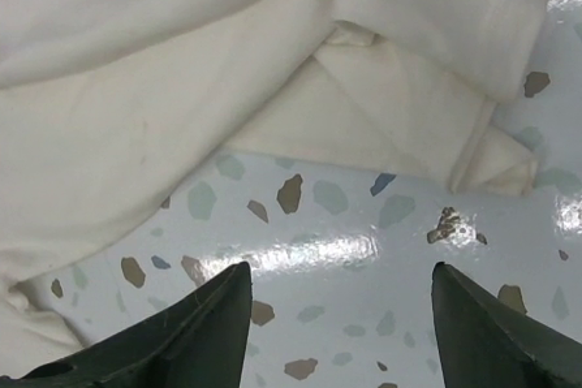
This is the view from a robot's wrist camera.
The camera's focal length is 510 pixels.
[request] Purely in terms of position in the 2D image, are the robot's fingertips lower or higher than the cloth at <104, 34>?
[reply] lower
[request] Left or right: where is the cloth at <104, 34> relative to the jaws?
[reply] left
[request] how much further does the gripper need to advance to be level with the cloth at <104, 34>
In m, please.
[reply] 0.146 metres
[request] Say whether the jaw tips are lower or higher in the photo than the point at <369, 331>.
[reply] higher
